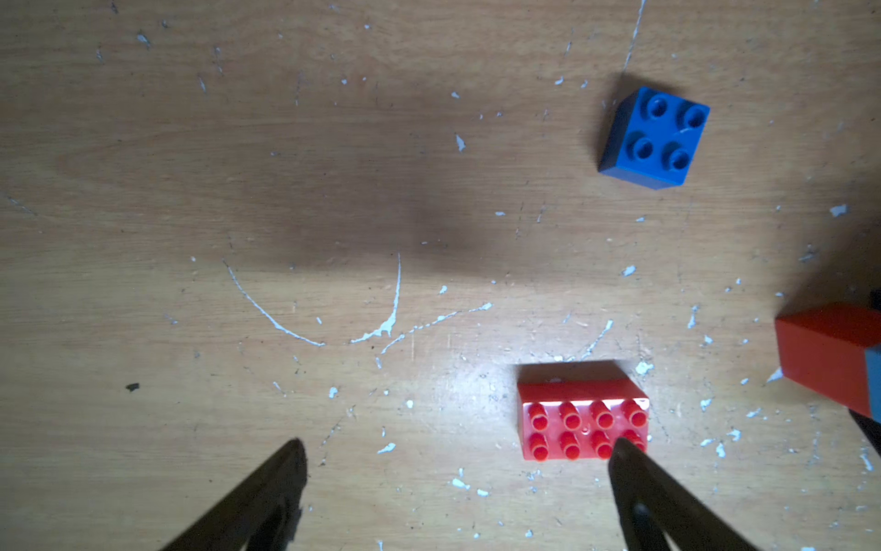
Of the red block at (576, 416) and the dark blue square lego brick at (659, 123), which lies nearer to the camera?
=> dark blue square lego brick
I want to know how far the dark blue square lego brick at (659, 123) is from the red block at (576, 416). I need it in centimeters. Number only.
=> 13.2
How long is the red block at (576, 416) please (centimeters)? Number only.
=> 6.3
